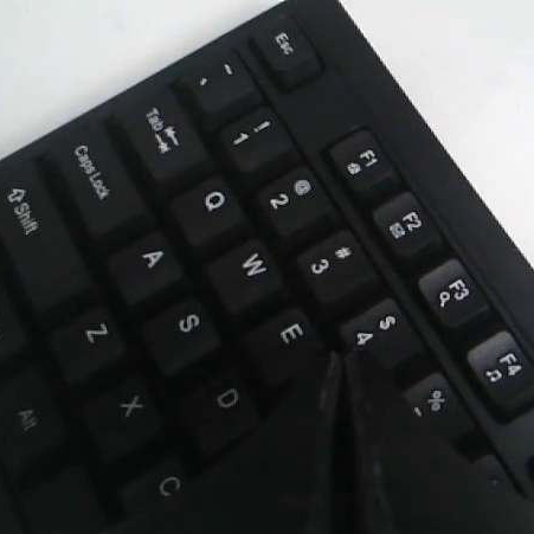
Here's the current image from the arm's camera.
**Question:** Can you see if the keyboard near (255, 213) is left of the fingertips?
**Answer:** yes

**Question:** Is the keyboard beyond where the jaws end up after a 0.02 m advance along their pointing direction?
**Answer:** yes

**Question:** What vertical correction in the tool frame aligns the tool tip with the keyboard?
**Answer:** up: 0.035 m

